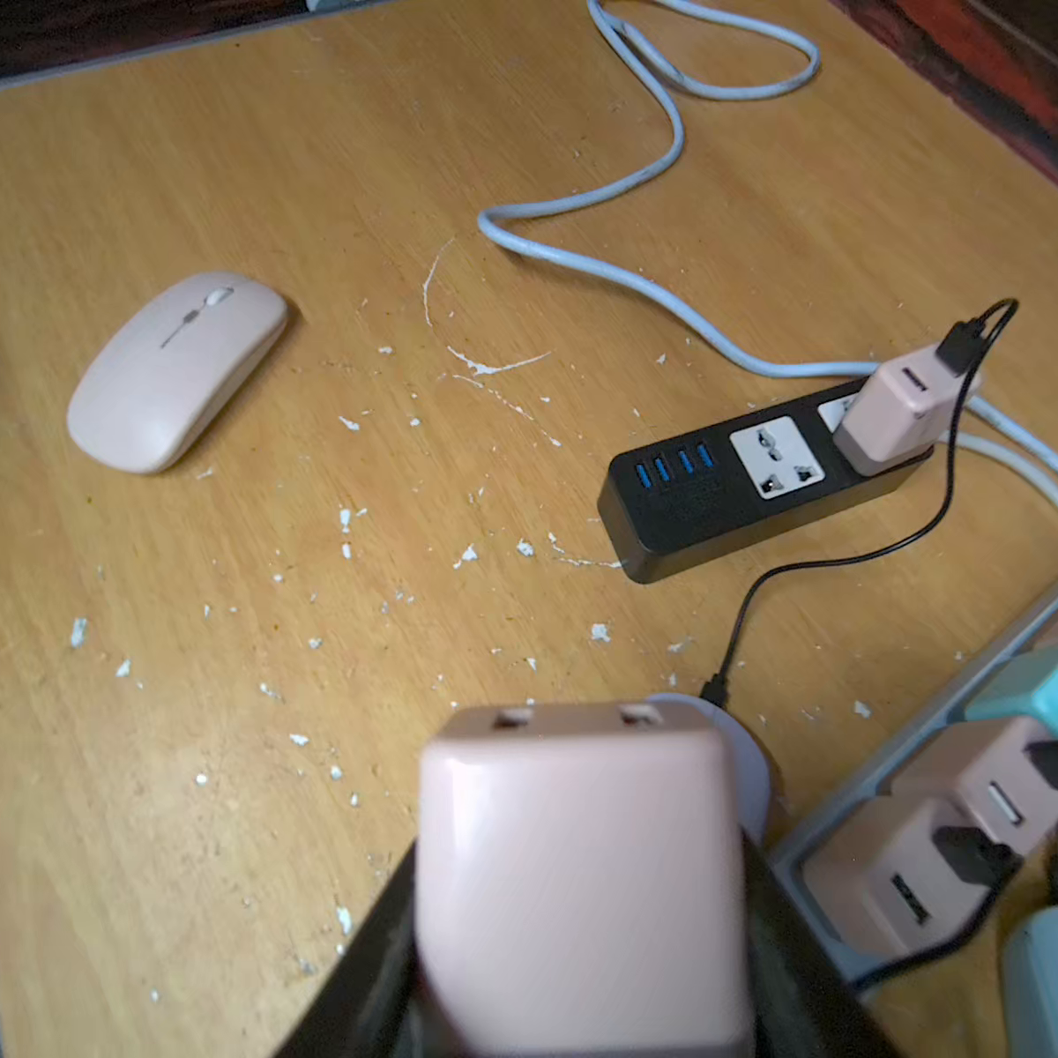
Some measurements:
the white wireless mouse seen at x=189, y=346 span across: 5.7 centimetres
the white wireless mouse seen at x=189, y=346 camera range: 27.1 centimetres
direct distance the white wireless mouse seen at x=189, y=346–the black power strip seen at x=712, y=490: 24.5 centimetres
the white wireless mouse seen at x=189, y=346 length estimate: 10.6 centimetres
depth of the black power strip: 26.0 centimetres
